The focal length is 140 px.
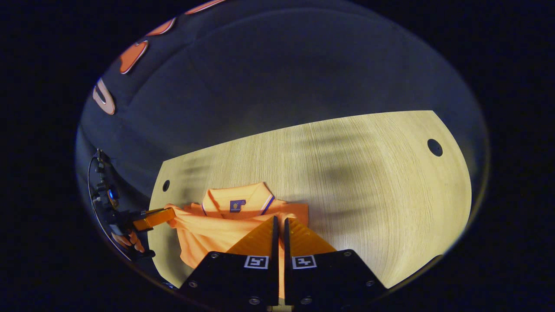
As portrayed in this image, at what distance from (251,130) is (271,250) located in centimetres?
31.1

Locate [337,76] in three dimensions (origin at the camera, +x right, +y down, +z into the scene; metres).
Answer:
(0.099, -0.160, 0.181)

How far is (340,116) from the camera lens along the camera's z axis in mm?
290

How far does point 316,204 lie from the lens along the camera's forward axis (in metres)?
0.215

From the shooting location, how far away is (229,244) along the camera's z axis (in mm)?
188

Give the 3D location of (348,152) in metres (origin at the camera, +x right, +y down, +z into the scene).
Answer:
(0.137, -0.016, 0.251)

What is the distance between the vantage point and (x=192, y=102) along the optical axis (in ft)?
0.755

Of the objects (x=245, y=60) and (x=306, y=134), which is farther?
(x=306, y=134)

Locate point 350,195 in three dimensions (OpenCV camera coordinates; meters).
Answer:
(0.119, 0.067, 0.203)

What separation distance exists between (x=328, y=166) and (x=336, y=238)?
0.478ft

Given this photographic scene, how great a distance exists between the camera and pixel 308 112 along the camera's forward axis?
0.280 meters

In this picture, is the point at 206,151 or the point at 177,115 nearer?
the point at 177,115

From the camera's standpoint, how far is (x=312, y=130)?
312 mm

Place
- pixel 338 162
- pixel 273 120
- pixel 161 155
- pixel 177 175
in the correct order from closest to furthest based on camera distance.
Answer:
pixel 338 162, pixel 273 120, pixel 177 175, pixel 161 155

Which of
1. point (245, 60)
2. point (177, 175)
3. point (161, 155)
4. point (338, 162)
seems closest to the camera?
point (245, 60)

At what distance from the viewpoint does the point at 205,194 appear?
0.281 metres

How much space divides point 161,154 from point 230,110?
433 mm

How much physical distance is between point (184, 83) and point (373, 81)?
1.145ft

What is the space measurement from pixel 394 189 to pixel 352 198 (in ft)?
0.274

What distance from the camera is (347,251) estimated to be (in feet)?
0.207

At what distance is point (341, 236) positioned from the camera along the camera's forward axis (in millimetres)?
167

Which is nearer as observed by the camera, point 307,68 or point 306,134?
point 307,68

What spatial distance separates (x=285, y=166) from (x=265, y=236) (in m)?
0.191
